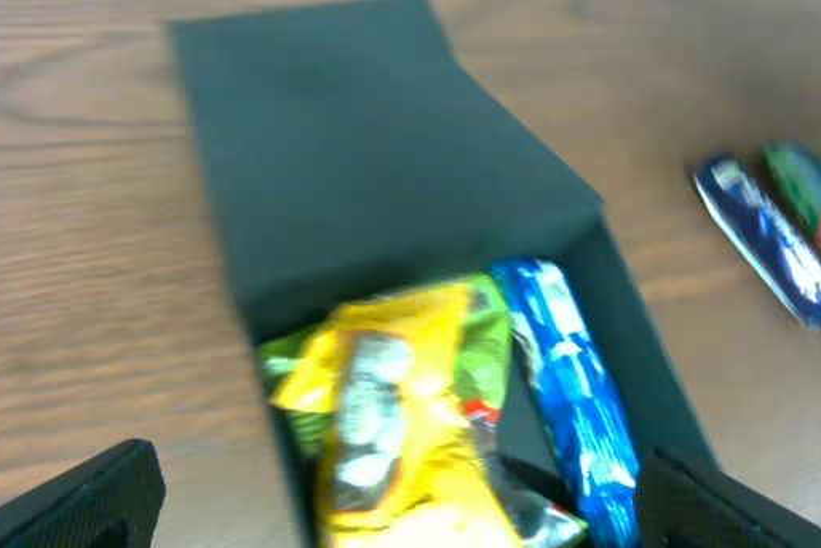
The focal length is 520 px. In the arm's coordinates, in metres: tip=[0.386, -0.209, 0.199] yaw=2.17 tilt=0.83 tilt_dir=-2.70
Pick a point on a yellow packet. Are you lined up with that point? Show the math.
Yellow packet: at (412, 518)
Where the gripper would land if lowered vertically: (331, 475)
Offset right in the image ≈ 0.034 m
Offset up in the image ≈ -0.017 m
Image right, in the arm's axes = (cos(yaw), sin(yaw)) = (cos(2.17), sin(2.17)) = (-0.564, 0.826)
Image up, in the arm's axes = (-sin(yaw), cos(yaw)) = (-0.826, -0.564)
Move = offset right × image right + offset up × image up = 0.034 × (-0.564, 0.826) + (-0.017) × (-0.826, -0.564) = (-0.005, 0.038) m
Goal = tip + move = (0.386, -0.209) + (-0.005, 0.038) = (0.381, -0.171) m
Distance to move = √((-0.005)² + 0.038²) = 0.038 m
Lined up (within 0.02 m)? 0.038 ≥ 0.02, so no
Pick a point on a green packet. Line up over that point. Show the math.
Green packet: at (479, 371)
Where the gripper would land if lowered vertically: (331, 475)
Offset right in the image ≈ 0.079 m
Offset up in the image ≈ 0.055 m
Image right, in the arm's axes = (cos(yaw), sin(yaw)) = (cos(2.17), sin(2.17)) = (-0.564, 0.826)
Image up, in the arm's axes = (-sin(yaw), cos(yaw)) = (-0.826, -0.564)
Move = offset right × image right + offset up × image up = 0.079 × (-0.564, 0.826) + 0.055 × (-0.826, -0.564) = (-0.090, 0.034) m
Goal = tip + move = (0.386, -0.209) + (-0.090, 0.034) = (0.296, -0.175) m
Distance to move = √((-0.090)² + 0.034²) = 0.096 m
Lined up already (within 0.02 m)? 0.096 ≥ 0.02, so no
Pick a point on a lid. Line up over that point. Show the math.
Lid: at (384, 182)
Where the gripper would land if lowered vertically: (331, 475)
Offset right in the image ≈ 0.020 m
Offset up in the image ≈ 0.151 m
Image right, in the arm's axes = (cos(yaw), sin(yaw)) = (cos(2.17), sin(2.17)) = (-0.564, 0.826)
Image up, in the arm's axes = (-sin(yaw), cos(yaw)) = (-0.826, -0.564)
Move = offset right × image right + offset up × image up = 0.020 × (-0.564, 0.826) + 0.151 × (-0.826, -0.564) = (-0.136, -0.069) m
Goal = tip + move = (0.386, -0.209) + (-0.136, -0.069) = (0.250, -0.278) m
Distance to move = √((-0.136)² + (-0.069)²) = 0.153 m
Lined up already (within 0.02 m)? 0.153 ≥ 0.02, so no
